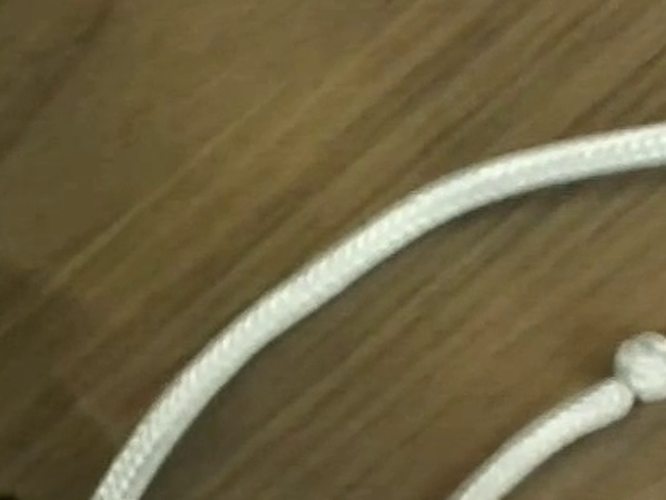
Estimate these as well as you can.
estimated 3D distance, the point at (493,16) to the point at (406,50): 1.4cm
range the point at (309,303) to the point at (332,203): 1.6cm
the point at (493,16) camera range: 19.2cm
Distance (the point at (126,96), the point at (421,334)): 6.1cm
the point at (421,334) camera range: 19.7cm
